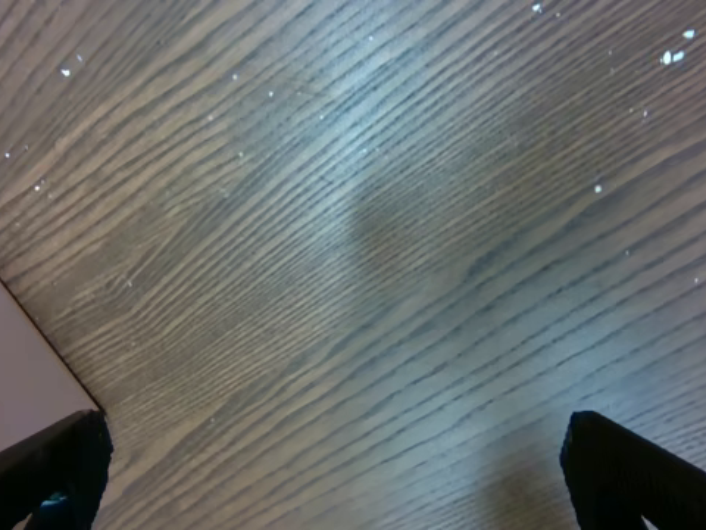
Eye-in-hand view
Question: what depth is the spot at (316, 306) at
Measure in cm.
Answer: 24.0 centimetres

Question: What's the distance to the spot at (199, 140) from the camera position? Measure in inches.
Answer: 8.9 inches

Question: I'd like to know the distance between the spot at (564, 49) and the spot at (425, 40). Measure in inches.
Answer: 2.2 inches

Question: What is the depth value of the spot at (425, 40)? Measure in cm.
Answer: 20.0 centimetres

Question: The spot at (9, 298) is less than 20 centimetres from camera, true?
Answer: no

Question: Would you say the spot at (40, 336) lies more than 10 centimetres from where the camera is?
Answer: yes

